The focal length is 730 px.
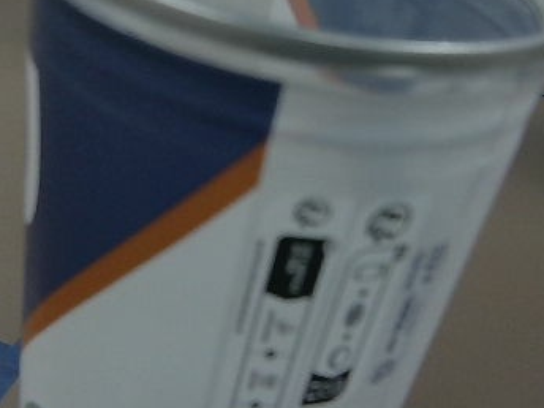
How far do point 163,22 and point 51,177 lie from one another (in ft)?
0.094

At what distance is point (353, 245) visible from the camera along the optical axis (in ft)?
0.299

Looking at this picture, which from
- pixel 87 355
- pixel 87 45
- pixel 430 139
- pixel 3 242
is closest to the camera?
pixel 87 45

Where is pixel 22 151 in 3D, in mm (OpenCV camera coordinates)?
(-140, -29, 404)

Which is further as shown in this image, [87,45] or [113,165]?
[113,165]

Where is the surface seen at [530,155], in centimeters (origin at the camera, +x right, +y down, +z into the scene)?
(17.4, -3.3, 50.7)

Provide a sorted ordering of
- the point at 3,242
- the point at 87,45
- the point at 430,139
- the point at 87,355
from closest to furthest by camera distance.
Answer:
the point at 87,45 < the point at 430,139 < the point at 87,355 < the point at 3,242

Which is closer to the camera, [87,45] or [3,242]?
[87,45]

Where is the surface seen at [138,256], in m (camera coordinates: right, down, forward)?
(-0.017, 0.007, 0.094)

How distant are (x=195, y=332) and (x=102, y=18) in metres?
0.047

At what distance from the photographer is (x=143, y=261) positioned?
94 millimetres

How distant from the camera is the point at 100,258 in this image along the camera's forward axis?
9.7cm

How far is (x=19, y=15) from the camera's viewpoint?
1.772 feet

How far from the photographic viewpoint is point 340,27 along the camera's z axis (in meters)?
0.132

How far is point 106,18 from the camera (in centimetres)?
6.5

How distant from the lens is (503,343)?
0.357m

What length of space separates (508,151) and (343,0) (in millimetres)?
49

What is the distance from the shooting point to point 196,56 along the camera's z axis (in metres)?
0.067

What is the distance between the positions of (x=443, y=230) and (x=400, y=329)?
18 millimetres

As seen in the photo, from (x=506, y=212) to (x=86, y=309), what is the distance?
380 mm

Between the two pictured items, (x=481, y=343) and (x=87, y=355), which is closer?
(x=87, y=355)

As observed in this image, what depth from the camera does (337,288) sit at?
0.095 metres

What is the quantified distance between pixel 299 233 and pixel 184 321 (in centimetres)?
2.1
